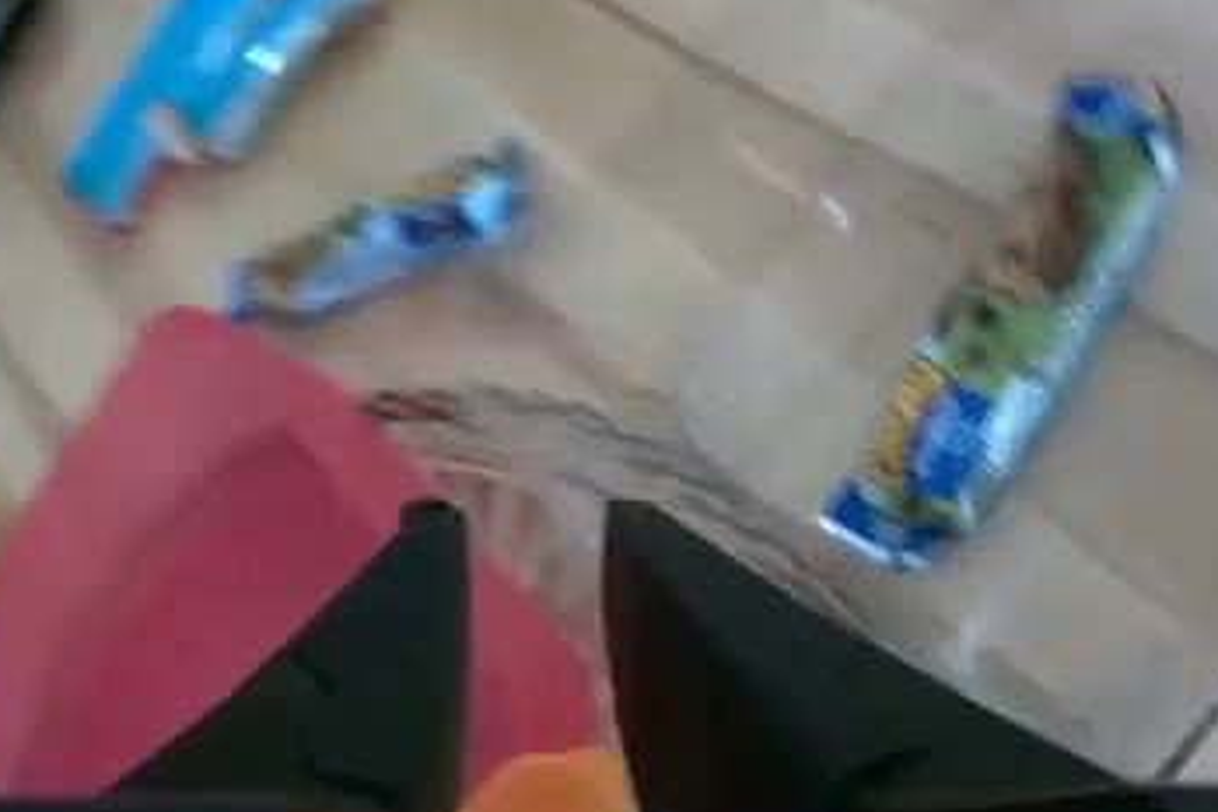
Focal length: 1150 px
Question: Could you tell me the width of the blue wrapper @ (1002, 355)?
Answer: 4 cm or so.

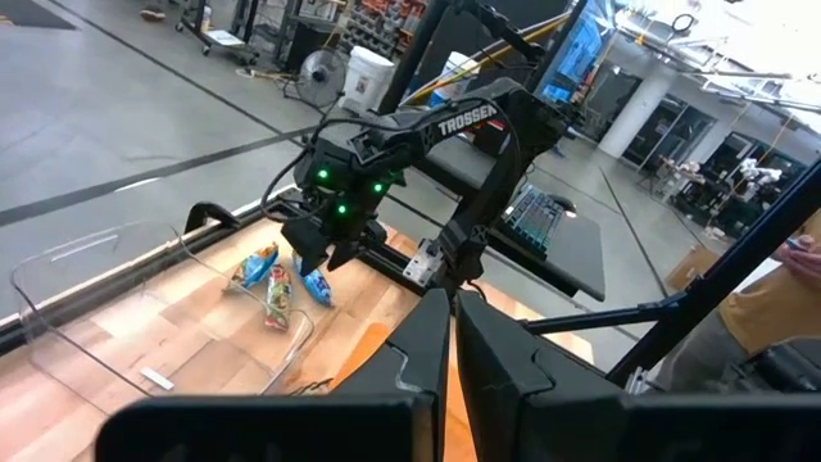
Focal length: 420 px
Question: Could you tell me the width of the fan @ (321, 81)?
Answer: 40 cm or so.

